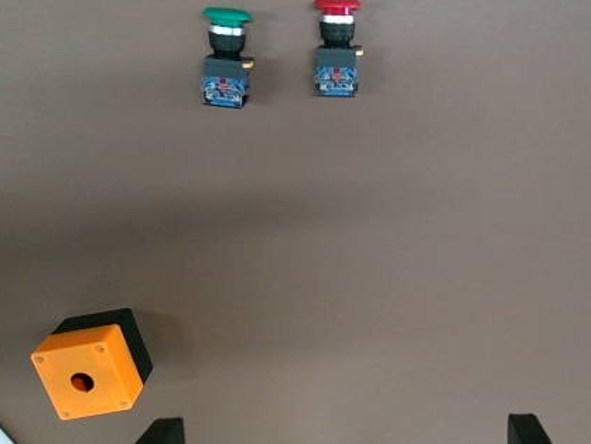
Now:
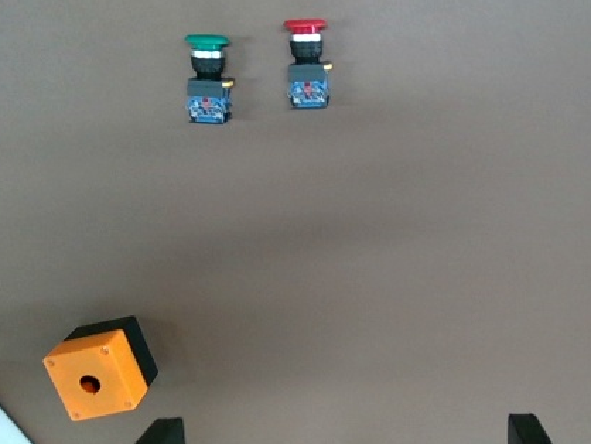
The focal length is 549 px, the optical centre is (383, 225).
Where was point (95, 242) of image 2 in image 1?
[89, 228]
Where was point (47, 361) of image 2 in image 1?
[35, 357]
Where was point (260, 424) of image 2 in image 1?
[260, 423]
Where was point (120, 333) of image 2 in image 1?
[116, 328]
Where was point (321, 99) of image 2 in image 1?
[350, 87]
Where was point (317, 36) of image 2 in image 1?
[350, 18]
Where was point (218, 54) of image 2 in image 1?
[239, 31]
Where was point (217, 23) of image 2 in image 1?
out of view
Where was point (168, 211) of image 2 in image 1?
[173, 198]
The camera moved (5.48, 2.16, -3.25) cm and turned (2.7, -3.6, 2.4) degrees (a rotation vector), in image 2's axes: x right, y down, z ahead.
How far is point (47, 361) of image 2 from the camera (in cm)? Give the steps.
Same point in image 1: (35, 357)
Lens distortion: small
Corrected for the turn = (35, 357) rotated by (-2.7, 3.6, -2.4) degrees = (84, 393)
Shift in x = 84 − 47 = 37 px
Pixels from centre = 84 − 383 = -299 px
Depth = (focal length × move right − pixels from centre × move ahead) / shift = (549 × 5.48 − (-299) × (-3.25)) / 37 = (3008.52 − 971.75) / 37 = 2036.77 / 37 = 55.0 cm
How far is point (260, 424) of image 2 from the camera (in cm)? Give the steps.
Same point in image 1: (260, 423)
Lens distortion: small
Corrected for the turn = (260, 423) rotated by (-2.7, 3.6, -2.4) degrees = (303, 455)
Shift in x = 303 − 260 = 43 px
Pixels from centre = 303 − 383 = -80 px
Depth = (focal length × move right − pixels from centre × move ahead) / shift = (549 × 5.48 − (-80) × (-3.25)) / 43 = (3008.52 − 260) / 43 = 2748.52 / 43 = 63.9 cm
